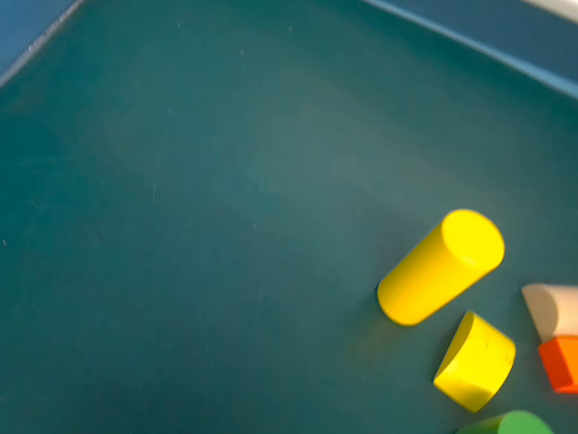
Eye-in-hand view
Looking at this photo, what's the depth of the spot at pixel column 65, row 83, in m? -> 0.262 meters
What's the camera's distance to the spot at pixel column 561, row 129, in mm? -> 391 millimeters
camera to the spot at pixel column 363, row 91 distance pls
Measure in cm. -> 34.6 centimeters
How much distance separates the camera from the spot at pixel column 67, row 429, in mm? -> 148 millimeters
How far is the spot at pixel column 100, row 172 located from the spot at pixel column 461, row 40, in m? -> 0.340 meters
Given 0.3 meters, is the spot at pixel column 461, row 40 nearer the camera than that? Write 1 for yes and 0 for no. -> 0
